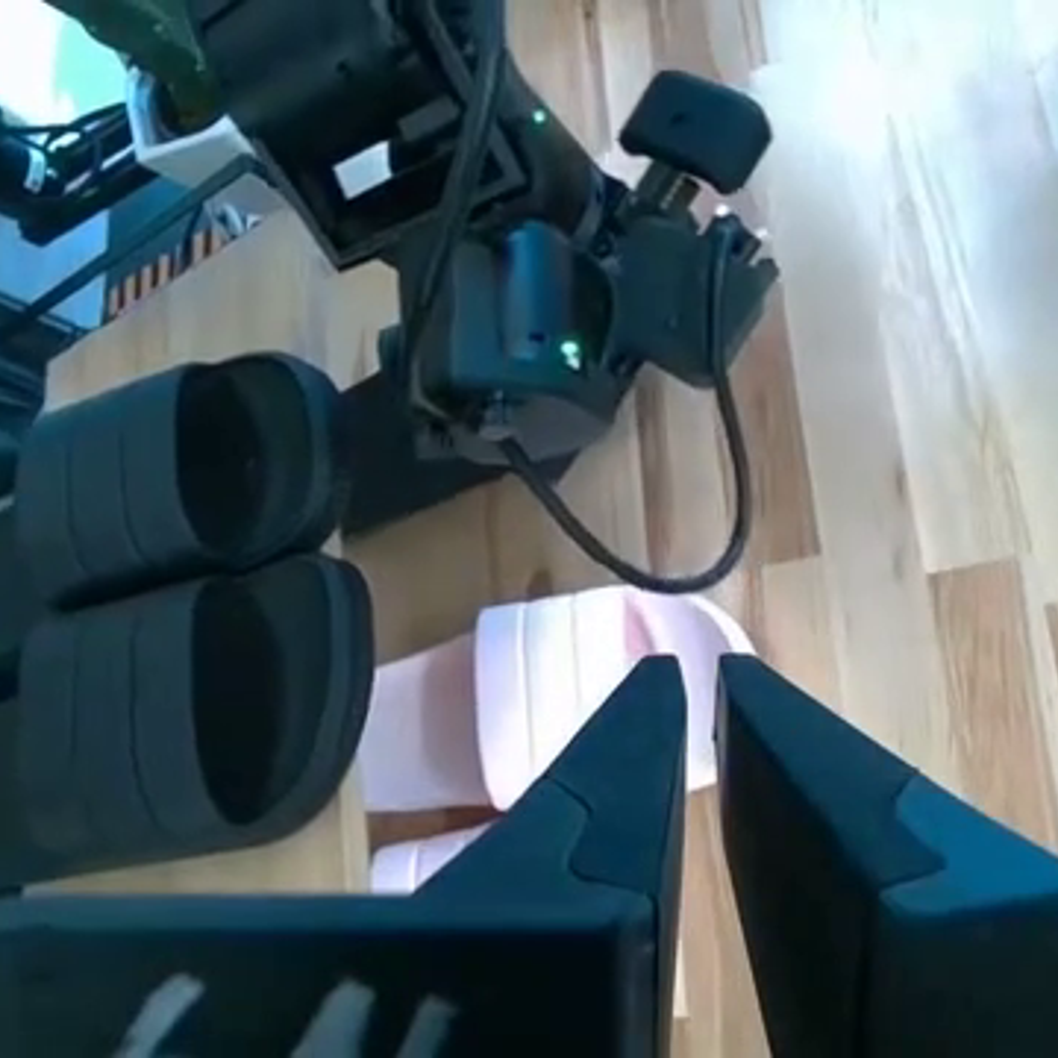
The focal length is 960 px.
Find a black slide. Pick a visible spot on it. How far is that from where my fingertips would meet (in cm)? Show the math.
Where the fingertips would meet: at (709, 693), depth ≈ 10.9 cm
Black slide: at (168, 747), depth ≈ 32.1 cm
Ahead = object depth - fingertip depth = 32.1 - 10.9 = 21.2 cm
Right of the fingertips ≈ -16.2 cm
Down from the fingertips ≈ 5.5 cm
Distance = √(ahead² + right² + down²) = √(21.2² + (-16.2)² + 5.5²) = 27.2 cm
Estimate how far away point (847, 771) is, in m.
0.076
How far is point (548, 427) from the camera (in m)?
0.292
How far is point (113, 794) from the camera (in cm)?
32.3
